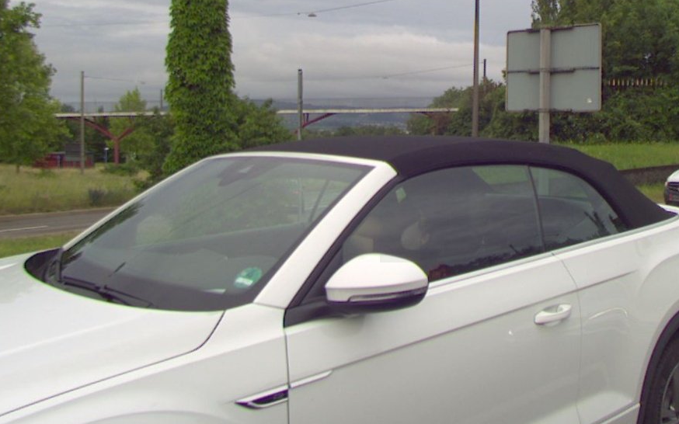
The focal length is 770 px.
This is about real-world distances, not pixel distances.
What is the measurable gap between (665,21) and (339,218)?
105 feet

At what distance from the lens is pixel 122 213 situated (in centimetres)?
330

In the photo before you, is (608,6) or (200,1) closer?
(200,1)

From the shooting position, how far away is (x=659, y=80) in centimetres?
3216

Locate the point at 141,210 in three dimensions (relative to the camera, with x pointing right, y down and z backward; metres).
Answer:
(-0.84, -0.01, -3.36)

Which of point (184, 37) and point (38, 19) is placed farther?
point (38, 19)

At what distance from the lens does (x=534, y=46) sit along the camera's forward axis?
14080 millimetres

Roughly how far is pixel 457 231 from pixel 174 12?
1153 centimetres

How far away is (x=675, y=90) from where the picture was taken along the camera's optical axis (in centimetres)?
3141

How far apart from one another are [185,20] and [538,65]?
659 cm

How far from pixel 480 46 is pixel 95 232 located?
1595 inches

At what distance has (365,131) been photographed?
10.7ft

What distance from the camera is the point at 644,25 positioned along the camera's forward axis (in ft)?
111

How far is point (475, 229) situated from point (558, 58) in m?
10.6

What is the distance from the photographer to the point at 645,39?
3183 centimetres

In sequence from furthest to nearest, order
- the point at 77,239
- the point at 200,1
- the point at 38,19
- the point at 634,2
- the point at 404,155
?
the point at 634,2, the point at 38,19, the point at 200,1, the point at 77,239, the point at 404,155

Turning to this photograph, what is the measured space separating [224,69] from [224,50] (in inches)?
15.1

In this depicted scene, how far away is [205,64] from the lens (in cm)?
1423

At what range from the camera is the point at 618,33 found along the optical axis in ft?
109

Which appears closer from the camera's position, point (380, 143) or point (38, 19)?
point (380, 143)

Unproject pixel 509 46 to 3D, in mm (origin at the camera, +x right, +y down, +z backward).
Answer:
(3288, -3052, -14454)

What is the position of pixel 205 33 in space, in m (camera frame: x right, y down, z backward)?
(-2.45, -3.17, -14.27)

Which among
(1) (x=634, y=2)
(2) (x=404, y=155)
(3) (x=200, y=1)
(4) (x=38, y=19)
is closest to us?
(2) (x=404, y=155)
